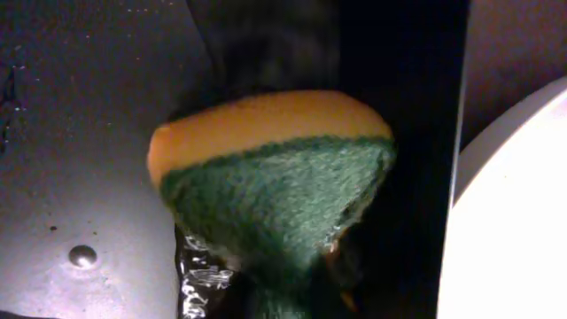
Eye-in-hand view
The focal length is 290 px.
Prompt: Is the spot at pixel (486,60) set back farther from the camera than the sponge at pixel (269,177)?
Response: yep

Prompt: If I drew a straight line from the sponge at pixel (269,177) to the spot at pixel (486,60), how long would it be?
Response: approximately 9.0 cm

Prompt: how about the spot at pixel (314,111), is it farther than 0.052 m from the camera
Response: yep

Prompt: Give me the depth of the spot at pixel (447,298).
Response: approximately 11.4 cm

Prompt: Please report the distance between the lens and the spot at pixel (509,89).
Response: approximately 10.2 cm

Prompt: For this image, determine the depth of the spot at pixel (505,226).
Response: approximately 10.9 cm

